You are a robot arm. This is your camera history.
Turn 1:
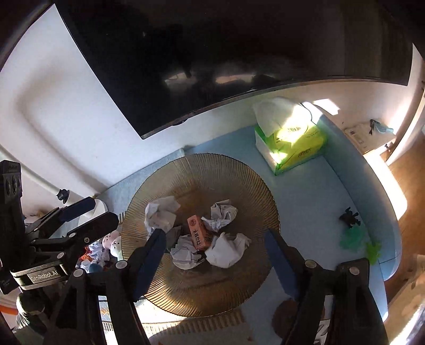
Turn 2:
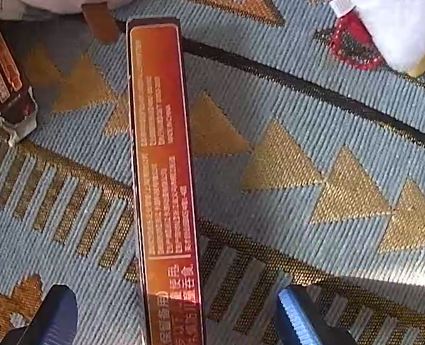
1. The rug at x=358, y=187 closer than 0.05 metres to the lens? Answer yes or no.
No
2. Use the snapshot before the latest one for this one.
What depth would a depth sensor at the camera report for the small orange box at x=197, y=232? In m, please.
0.251 metres
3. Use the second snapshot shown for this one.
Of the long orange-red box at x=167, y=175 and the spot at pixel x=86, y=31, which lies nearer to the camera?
The long orange-red box at x=167, y=175
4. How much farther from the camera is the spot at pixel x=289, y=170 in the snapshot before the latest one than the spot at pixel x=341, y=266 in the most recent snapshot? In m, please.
0.188 metres
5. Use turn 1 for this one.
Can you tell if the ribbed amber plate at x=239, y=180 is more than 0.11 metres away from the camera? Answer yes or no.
Yes
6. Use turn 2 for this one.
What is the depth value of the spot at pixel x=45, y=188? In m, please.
0.137 metres
